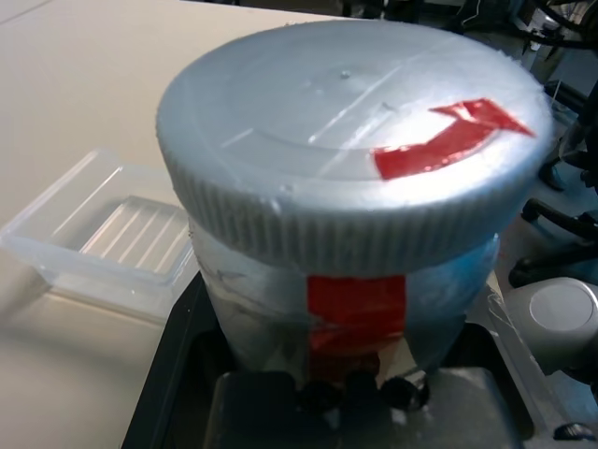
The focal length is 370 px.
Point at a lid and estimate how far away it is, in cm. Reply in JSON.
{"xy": [346, 130], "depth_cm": 5.7}
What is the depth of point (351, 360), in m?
0.066
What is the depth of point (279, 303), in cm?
6.2
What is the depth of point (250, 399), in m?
0.061
